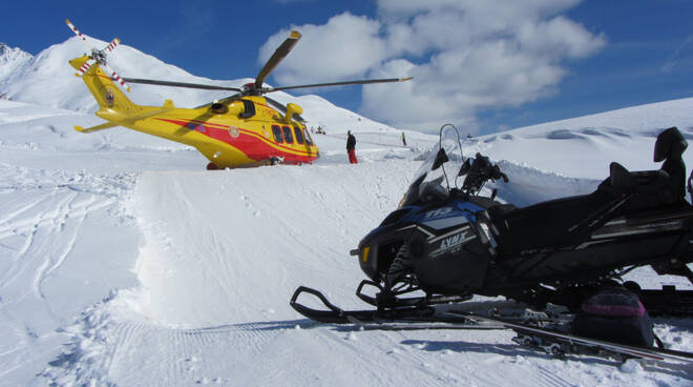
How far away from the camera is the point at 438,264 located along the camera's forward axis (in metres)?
3.12

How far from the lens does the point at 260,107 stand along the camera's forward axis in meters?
12.5

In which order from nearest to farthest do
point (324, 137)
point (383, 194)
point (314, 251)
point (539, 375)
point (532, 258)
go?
point (539, 375) < point (532, 258) < point (314, 251) < point (383, 194) < point (324, 137)

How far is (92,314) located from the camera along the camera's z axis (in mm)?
3598

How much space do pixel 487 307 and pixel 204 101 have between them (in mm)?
64974

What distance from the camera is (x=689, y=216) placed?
9.36 feet

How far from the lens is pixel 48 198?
25.8 feet

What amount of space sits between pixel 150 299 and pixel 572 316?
13.3ft

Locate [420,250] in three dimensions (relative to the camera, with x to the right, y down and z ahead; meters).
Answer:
(0.52, 0.40, 3.13)

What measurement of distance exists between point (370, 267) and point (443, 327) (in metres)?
0.67

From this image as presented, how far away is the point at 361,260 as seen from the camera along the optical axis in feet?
11.1

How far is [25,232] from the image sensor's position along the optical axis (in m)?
6.20

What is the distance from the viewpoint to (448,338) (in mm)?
3086

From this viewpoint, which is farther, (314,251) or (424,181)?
(314,251)

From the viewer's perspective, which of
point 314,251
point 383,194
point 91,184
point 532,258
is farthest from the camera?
point 383,194

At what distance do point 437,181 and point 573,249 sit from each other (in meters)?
1.09

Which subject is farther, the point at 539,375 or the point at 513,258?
the point at 513,258

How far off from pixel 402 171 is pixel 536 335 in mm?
8911

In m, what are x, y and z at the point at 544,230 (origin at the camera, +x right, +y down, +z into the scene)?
(1.37, 0.26, 3.06)

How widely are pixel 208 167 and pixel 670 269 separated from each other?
1165cm

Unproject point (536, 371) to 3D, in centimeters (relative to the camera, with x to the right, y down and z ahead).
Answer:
(107, 101, 251)

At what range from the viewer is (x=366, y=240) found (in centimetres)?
337

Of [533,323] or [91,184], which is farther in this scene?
[91,184]
